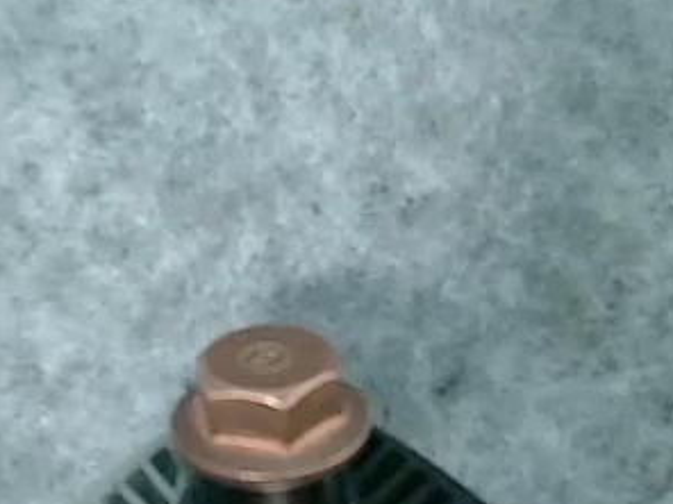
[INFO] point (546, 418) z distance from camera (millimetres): 142
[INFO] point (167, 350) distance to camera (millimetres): 129
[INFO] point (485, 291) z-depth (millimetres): 137
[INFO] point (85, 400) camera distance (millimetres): 127
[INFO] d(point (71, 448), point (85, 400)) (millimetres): 6
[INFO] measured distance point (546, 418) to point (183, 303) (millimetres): 53
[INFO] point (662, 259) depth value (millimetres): 142
